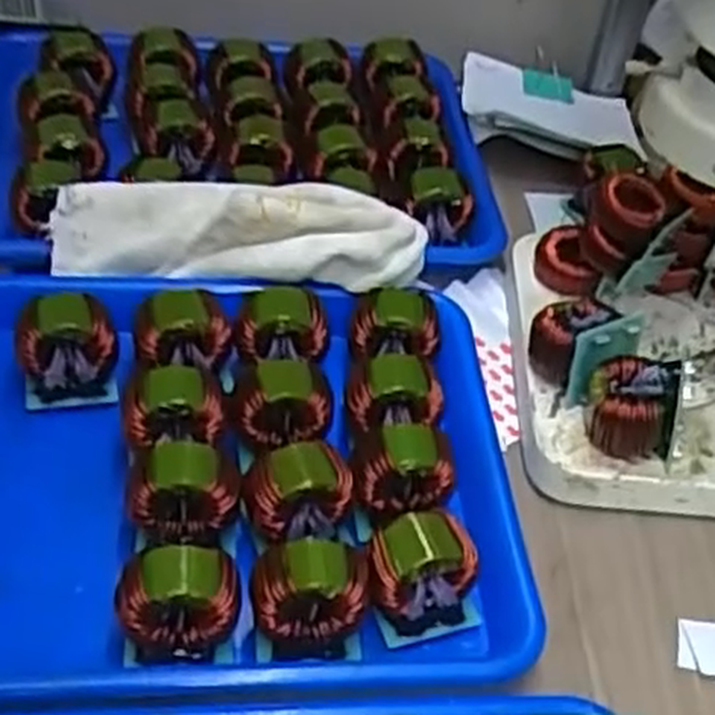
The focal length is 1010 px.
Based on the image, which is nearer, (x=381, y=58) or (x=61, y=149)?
(x=61, y=149)

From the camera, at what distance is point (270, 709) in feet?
1.26

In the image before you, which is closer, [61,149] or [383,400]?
[383,400]

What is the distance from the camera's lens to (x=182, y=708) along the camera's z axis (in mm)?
383

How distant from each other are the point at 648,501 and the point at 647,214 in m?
0.16

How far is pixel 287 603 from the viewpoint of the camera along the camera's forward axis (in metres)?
0.41

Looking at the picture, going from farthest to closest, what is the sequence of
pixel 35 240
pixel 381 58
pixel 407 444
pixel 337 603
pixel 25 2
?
pixel 25 2 > pixel 381 58 > pixel 35 240 > pixel 407 444 > pixel 337 603

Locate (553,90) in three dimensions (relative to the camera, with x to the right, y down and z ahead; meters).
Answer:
(0.147, -0.199, 0.784)

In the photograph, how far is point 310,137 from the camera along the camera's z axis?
26.30 inches

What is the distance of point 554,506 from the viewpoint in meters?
0.52

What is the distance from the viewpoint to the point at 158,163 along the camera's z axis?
61.2 centimetres

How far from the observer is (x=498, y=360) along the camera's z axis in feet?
1.95

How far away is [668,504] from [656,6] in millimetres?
416

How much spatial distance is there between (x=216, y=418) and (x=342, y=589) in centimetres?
11.6

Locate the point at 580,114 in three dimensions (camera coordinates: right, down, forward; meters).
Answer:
(0.172, -0.185, 0.799)

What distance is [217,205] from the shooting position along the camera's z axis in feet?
1.91

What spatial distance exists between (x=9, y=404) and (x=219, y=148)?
22.5cm

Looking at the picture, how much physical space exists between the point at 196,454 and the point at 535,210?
0.37 metres

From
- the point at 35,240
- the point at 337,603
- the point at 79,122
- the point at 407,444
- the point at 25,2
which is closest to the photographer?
the point at 337,603

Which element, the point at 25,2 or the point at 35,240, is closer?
the point at 35,240

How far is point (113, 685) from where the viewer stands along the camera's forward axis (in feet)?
1.27

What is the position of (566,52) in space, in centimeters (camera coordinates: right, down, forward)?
(16.1, -23.2, 80.1)

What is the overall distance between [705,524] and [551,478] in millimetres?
85
